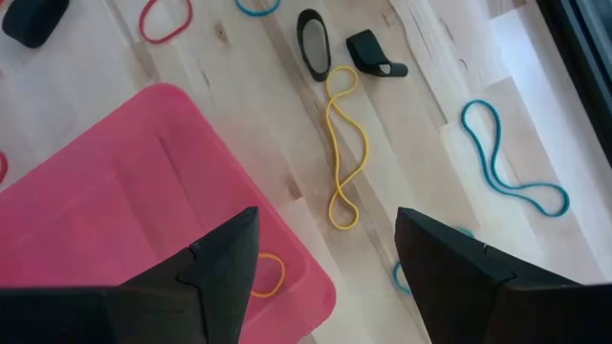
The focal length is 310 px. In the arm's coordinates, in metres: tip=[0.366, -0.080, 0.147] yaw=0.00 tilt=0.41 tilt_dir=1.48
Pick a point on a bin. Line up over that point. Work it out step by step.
Bin: pixel (116, 202)
Spot straight below the gripper: (310, 200)
Gap right in the picture ≈ -0.159 m
Gap up in the picture ≈ 0.000 m
Picture right, in the arm's axes = (cos(yaw), sin(yaw)) = (cos(0.00), sin(0.00)) = (1.000, 0.000)
Picture up, in the arm's axes = (-sin(yaw), cos(yaw)) = (0.000, 1.000)
Move = gap right * picture right + gap up * picture up = -0.159 * (1.000, 0.000) + 0.000 * (0.000, 1.000) = (-0.159, 0.000) m
Target = tip + move = (0.366, -0.080) + (-0.159, 0.000) = (0.207, -0.080) m
Length of the move = sqrt((-0.159)^2 + 0.000^2) = 0.159 m
Lined up already (within 0.02 m)? 0.159 >= 0.02, so no
